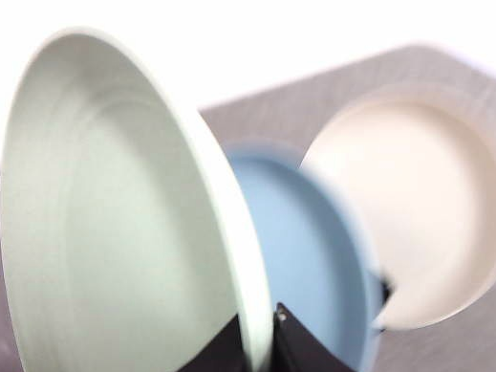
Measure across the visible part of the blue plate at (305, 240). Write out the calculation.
Real size ≈ 16.1 cm
Edges: (243, 151), (370, 367)
Apparent size = √((370 - 243)² + (367 - 151)²) = 251 px
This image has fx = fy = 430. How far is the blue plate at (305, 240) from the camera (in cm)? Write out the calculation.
Distance = focal length · real size / apparent size = 430 · 16.1 / 251 = 27.6 cm
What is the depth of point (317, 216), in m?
0.276
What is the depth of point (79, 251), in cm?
20.5
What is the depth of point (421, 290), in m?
0.373
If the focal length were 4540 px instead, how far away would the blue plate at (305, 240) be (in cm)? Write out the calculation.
Distance = focal length · real size / apparent size = 4540 · 16.1 / 251 = 291.2 cm
